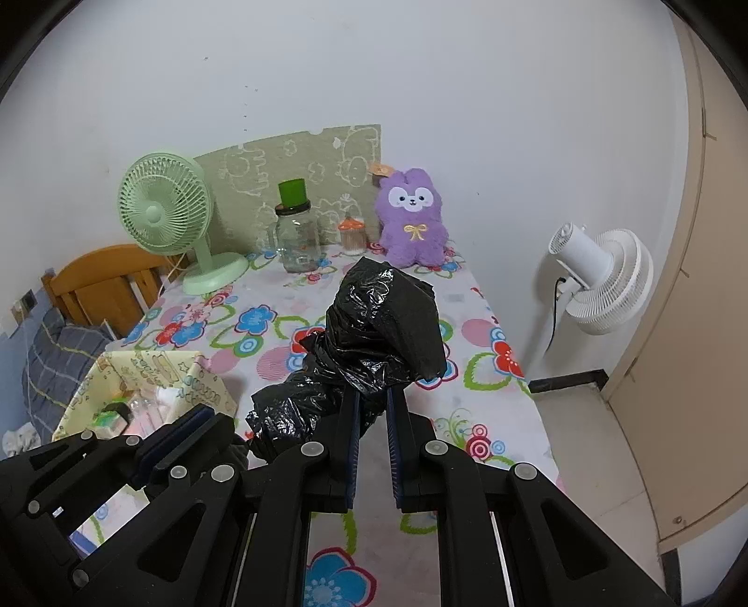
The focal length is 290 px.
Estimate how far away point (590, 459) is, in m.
0.80
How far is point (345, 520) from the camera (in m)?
0.21
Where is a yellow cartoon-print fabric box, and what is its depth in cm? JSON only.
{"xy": [133, 376], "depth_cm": 26.4}
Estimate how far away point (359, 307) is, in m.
0.11
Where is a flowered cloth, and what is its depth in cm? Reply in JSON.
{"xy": [372, 555], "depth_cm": 18.1}
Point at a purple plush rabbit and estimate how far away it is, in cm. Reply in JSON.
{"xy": [409, 203], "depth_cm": 52.1}
